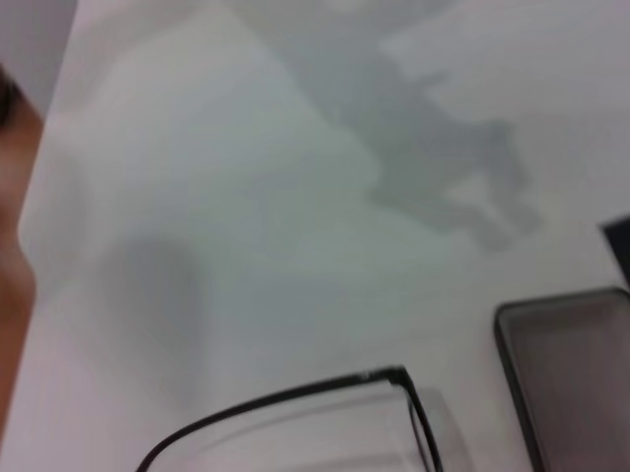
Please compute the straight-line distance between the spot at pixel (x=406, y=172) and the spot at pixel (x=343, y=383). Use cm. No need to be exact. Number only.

14

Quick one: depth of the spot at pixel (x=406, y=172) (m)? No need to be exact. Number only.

0.37

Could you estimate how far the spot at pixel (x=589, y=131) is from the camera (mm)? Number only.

369

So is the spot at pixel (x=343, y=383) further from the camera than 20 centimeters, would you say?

Yes.

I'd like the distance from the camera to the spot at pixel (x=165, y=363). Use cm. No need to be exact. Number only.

33

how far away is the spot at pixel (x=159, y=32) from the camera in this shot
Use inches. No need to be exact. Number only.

18

